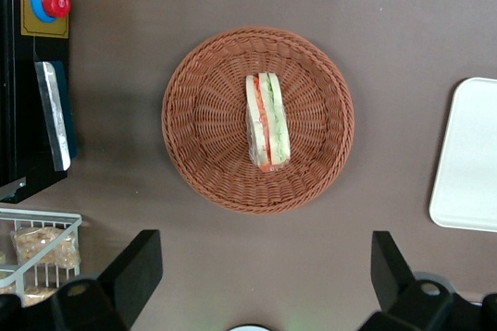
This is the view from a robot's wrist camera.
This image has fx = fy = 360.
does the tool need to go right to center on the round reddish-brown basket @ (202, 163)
Nope
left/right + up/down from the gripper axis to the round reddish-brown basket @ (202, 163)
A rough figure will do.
Left by 14 centimetres, down by 9 centimetres
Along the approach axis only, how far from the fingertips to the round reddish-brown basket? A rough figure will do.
42 centimetres
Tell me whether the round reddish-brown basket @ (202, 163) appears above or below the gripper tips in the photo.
Above
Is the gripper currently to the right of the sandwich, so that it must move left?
Yep
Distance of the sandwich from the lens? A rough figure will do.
51 centimetres
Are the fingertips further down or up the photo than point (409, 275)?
Up
